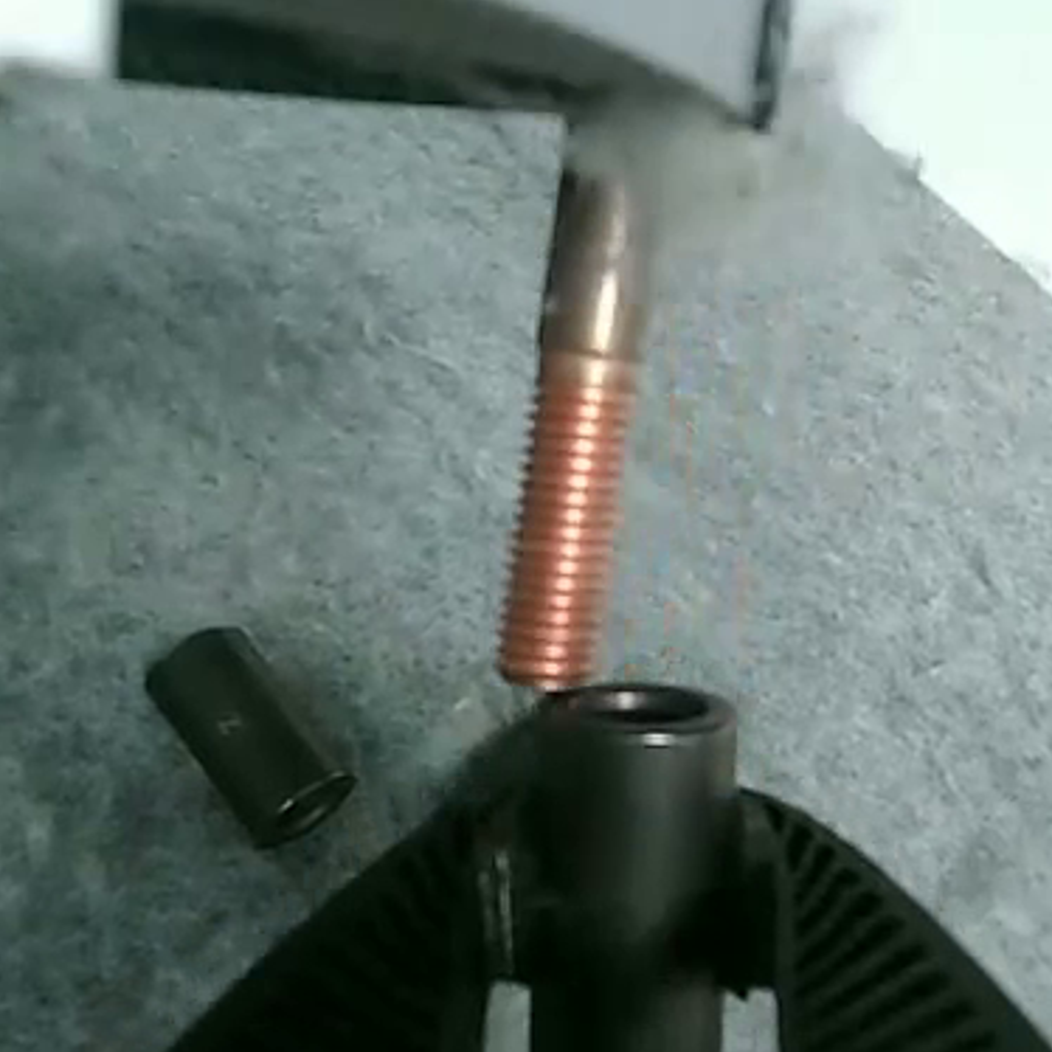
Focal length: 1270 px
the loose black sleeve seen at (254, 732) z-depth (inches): 7.9
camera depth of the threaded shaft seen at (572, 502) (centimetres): 11.7
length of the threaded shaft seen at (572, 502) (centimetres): 4.6
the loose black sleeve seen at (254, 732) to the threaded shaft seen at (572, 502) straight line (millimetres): 107
